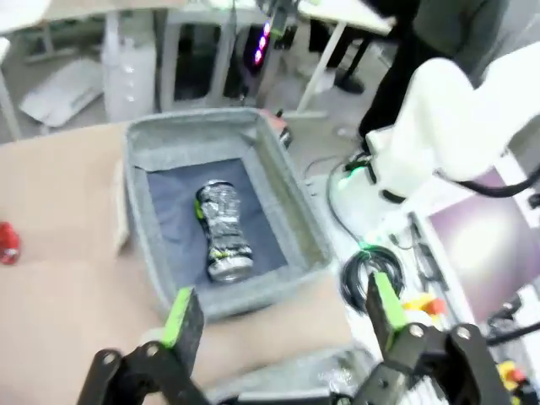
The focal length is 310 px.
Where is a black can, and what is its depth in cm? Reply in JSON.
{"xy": [221, 230], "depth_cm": 39.4}
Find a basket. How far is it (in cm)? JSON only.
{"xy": [287, 212], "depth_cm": 46.5}
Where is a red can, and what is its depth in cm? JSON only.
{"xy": [7, 243], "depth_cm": 30.2}
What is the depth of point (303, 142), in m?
1.90
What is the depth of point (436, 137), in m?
0.41
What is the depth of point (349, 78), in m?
2.42
